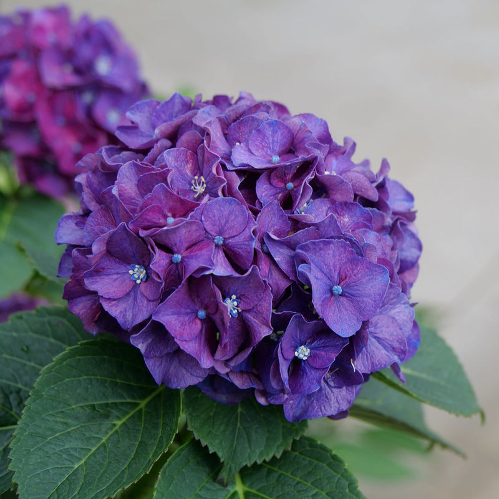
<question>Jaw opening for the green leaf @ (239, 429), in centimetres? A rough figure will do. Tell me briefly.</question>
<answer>For the green leaf @ (239, 429), the width is 5 centimetres.</answer>
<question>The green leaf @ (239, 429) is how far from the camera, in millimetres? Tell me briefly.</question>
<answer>In this image, the depth of the green leaf @ (239, 429) is roughly 422 millimetres.</answer>
